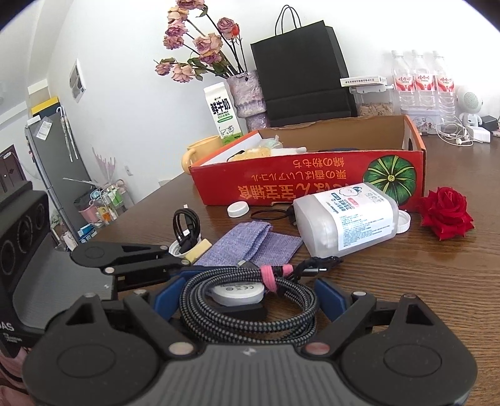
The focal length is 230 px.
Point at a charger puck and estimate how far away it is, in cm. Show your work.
Position in the image: (236, 294)
Edge pixels: (211, 297), (264, 291)
Size in pixels = sqrt((264 - 211)**2 + (297 - 291)**2) = 53 px
Real size ~ 3.5 cm
Distance from the camera = focal length * real size / size in pixels = 230 * 3.5 / 53 = 15.2 cm
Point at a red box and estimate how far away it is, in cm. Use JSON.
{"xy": [312, 184], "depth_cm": 26.1}
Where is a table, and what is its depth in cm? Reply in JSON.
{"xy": [421, 281], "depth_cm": 14.2}
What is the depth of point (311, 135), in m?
0.44
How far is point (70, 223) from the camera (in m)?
2.17
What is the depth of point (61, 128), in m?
1.88
